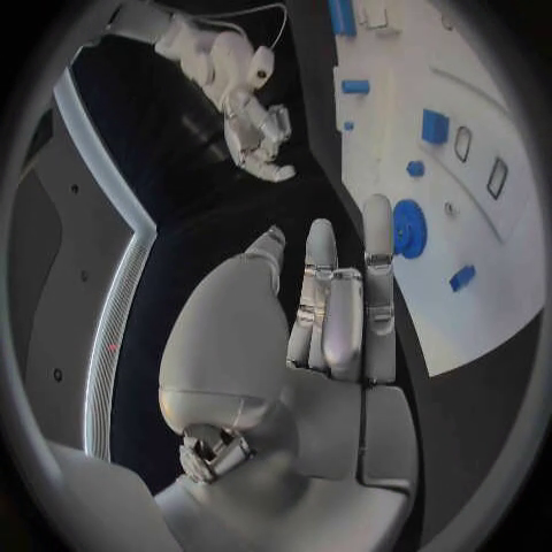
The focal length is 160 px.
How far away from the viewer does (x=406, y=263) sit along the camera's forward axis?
0.579 feet

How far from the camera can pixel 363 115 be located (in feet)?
0.57

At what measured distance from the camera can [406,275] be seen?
180 mm

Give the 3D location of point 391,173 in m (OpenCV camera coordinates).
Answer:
(0.161, -0.117, 0.168)

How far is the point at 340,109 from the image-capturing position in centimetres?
23.5

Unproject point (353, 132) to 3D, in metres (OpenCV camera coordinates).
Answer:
(0.144, -0.219, 0.229)

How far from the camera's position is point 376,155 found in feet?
0.62

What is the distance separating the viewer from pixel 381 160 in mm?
182

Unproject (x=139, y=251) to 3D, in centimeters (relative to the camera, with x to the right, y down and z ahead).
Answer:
(-160.6, -22.8, 137.5)

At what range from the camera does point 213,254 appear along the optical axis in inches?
37.31

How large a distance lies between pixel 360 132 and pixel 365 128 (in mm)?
20

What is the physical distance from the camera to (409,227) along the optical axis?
141mm

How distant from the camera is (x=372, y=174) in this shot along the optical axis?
0.22m
